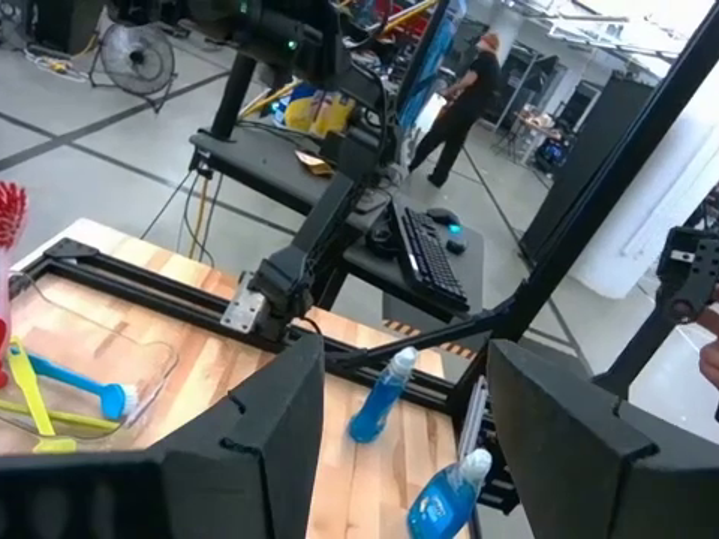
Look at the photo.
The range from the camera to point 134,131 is 3.37 m.
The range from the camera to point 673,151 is 3.58 m.
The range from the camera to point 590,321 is 3.66 m.
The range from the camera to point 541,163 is 5.63 m.
